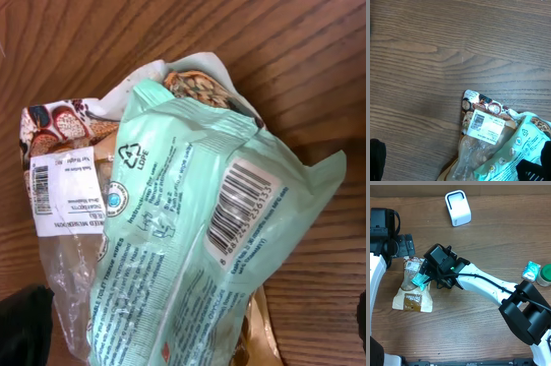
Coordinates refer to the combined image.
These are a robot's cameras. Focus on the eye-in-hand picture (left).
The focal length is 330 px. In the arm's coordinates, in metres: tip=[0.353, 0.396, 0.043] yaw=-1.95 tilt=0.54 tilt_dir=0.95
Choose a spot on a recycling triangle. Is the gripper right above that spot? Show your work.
Recycling triangle: pixel (132, 154)
Where the gripper would land: (213, 301)
Offset right in the image ≈ -0.043 m
Offset up in the image ≈ 0.036 m
Image right, in the arm's axes = (cos(yaw), sin(yaw)) = (cos(-1.95), sin(-1.95)) = (-0.370, -0.929)
Image up, in the arm's axes = (-sin(yaw), cos(yaw)) = (0.929, -0.370)
Move = offset right × image right + offset up × image up = -0.043 × (-0.370, -0.929) + 0.036 × (0.929, -0.370) = (0.049, 0.027) m
Goal = tip + move = (0.353, 0.396) + (0.049, 0.027) = (0.402, 0.423) m
Distance to move = √(0.049² + 0.027²) = 0.056 m
Lined up (within 0.02 m)? 0.056 ≥ 0.02, so no
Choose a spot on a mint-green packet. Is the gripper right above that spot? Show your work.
Mint-green packet: pixel (186, 223)
Where the gripper would land: (213, 301)
Offset right in the image ≈ -0.019 m
Offset up in the image ≈ 0.015 m
Image right, in the arm's axes = (cos(yaw), sin(yaw)) = (cos(-1.95), sin(-1.95)) = (-0.370, -0.929)
Image up, in the arm's axes = (-sin(yaw), cos(yaw)) = (0.929, -0.370)
Move = offset right × image right + offset up × image up = -0.019 × (-0.370, -0.929) + 0.015 × (0.929, -0.370) = (0.021, 0.012) m
Goal = tip + move = (0.353, 0.396) + (0.021, 0.012) = (0.374, 0.408) m
Distance to move = √(0.021² + 0.012²) = 0.024 m
Lined up (within 0.02 m)? 0.024 ≥ 0.02, so no
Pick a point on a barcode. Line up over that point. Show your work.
Barcode: pixel (241, 204)
Where the gripper would land: (213, 301)
Offset right in the image ≈ 0.003 m
Offset up in the image ≈ 0.027 m
Image right, in the arm's axes = (cos(yaw), sin(yaw)) = (cos(-1.95), sin(-1.95)) = (-0.370, -0.929)
Image up, in the arm's axes = (-sin(yaw), cos(yaw)) = (0.929, -0.370)
Move = offset right × image right + offset up × image up = 0.003 × (-0.370, -0.929) + 0.027 × (0.929, -0.370) = (0.024, -0.013) m
Goal = tip + move = (0.353, 0.396) + (0.024, -0.013) = (0.377, 0.383) m
Distance to move = √(0.024² + (-0.013)²) = 0.027 m
Lined up before the move (within 0.02 m)? 0.027 ≥ 0.02, so no
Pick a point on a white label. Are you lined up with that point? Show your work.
White label: pixel (65, 193)
Where the gripper would land: (213, 301)
Offset right in the image ≈ -0.089 m
Offset up in the image ≈ 0.011 m
Image right, in the arm's axes = (cos(yaw), sin(yaw)) = (cos(-1.95), sin(-1.95)) = (-0.370, -0.929)
Image up, in the arm's axes = (-sin(yaw), cos(yaw)) = (0.929, -0.370)
Move = offset right × image right + offset up × image up = -0.089 × (-0.370, -0.929) + 0.011 × (0.929, -0.370) = (0.043, 0.079) m
Goal = tip + move = (0.353, 0.396) + (0.043, 0.079) = (0.396, 0.475) m
Distance to move = √(0.043² + 0.079²) = 0.090 m
Lined up (within 0.02 m)? 0.090 ≥ 0.02, so no
